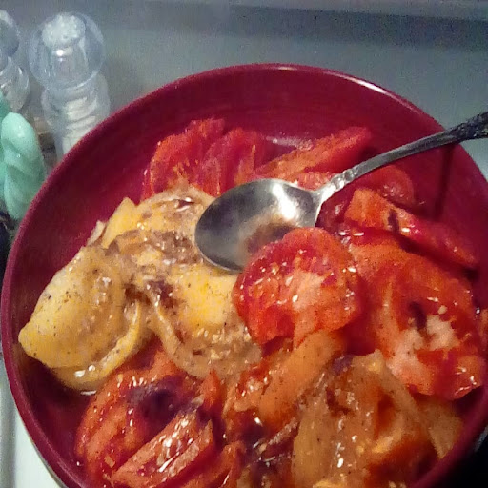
[request] Please determine whether the perforated shaker lid located at (66,52) is closer to the camera than the cooked tomato slice located at (420,319). Reply YES or NO.
[reply] NO
[request] depth from camera for pixel (255,35)
[reply] Approximately 49.4 cm
[request] In three-dimensional space, how far apart are the perforated shaker lid located at (66,52) and the cooked tomato slice located at (420,319)?
[reply] Approximately 21.8 cm
[request] Give me the direct distance from pixel (126,390) to pixel (454,185).
[reply] Approximately 15.4 cm
[request] Pixel (454,185) is how far from the camera?
[reply] Approximately 42.1 cm
[request] Give the depth of pixel (126,390) relative to the camera.
[reply] Approximately 39.9 cm
[request] Work out how far pixel (479,396) is from the camera's viewpoint.
[reply] Approximately 37.1 cm
